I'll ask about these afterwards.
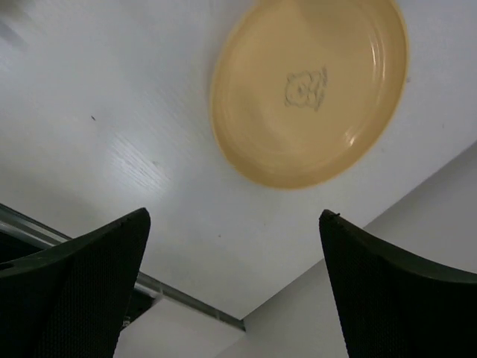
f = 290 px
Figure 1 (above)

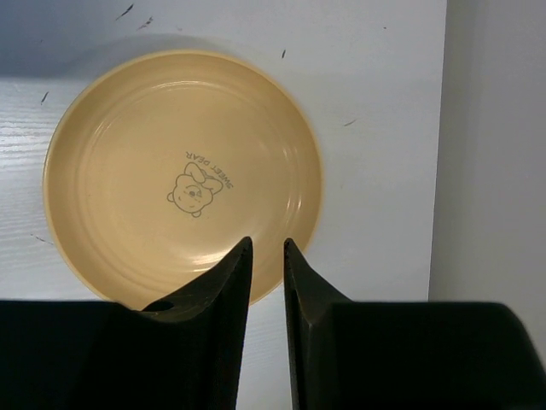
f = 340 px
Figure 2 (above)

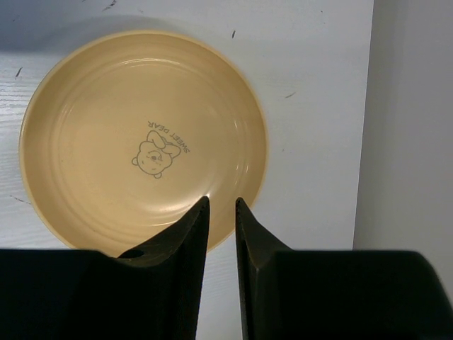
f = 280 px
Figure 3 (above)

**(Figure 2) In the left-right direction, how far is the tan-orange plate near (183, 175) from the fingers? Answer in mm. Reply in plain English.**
Looks like 69 millimetres left.

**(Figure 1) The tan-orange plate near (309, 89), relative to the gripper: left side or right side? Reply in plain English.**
That's right.

